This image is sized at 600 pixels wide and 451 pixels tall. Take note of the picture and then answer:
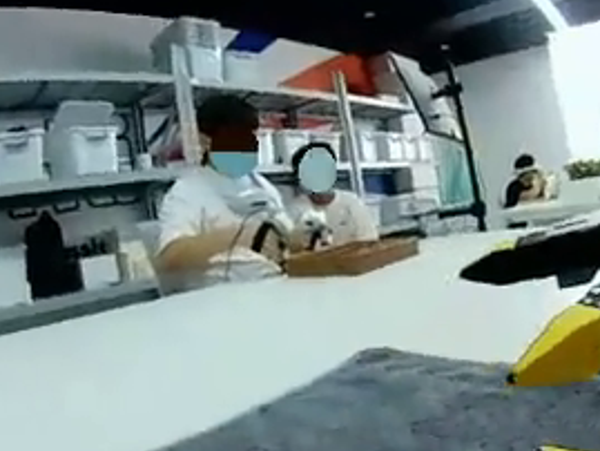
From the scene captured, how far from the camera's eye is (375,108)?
429.7 centimetres

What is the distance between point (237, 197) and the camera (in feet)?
5.205

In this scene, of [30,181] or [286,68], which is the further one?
[286,68]

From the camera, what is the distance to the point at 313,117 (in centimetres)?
405.1

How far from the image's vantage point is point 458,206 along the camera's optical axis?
208.3cm

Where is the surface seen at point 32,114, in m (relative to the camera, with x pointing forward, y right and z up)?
(2.463, -1.589, 0.691)

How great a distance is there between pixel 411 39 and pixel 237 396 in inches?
200.93

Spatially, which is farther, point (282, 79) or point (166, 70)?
point (282, 79)

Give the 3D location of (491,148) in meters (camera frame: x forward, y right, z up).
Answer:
(5.358, 2.336, 0.943)

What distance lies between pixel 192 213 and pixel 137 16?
7.868 ft

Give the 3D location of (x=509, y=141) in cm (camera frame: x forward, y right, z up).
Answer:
(526.0, 254.5, 102.2)

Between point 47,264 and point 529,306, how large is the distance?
233.9 cm

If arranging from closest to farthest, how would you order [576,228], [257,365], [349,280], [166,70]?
[576,228]
[257,365]
[349,280]
[166,70]

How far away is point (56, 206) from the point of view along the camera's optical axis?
8.517 feet

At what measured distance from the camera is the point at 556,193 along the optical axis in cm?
309.2

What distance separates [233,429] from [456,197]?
1.931 metres

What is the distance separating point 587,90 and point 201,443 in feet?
18.698

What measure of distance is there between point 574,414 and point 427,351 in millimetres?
220

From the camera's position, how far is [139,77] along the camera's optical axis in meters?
2.470

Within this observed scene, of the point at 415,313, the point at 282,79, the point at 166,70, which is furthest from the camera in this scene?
the point at 282,79

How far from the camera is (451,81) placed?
6.535 ft

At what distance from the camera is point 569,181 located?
2.988m
